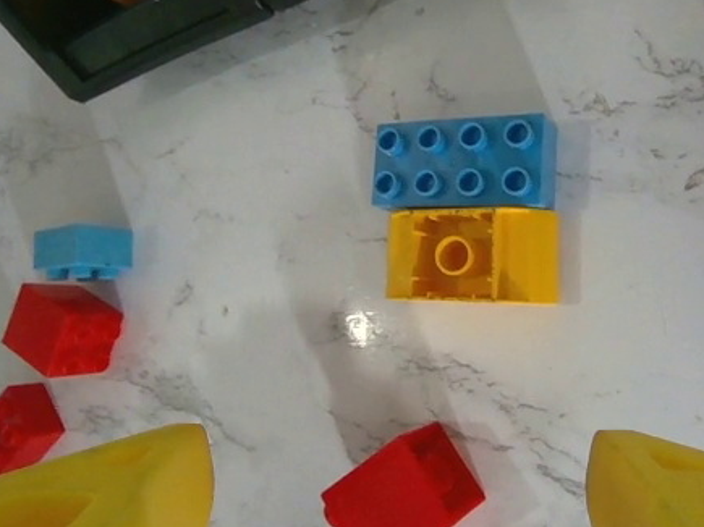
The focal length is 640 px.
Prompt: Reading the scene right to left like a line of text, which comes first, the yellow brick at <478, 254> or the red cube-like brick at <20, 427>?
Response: the yellow brick

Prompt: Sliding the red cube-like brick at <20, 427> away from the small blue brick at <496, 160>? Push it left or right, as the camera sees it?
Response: left

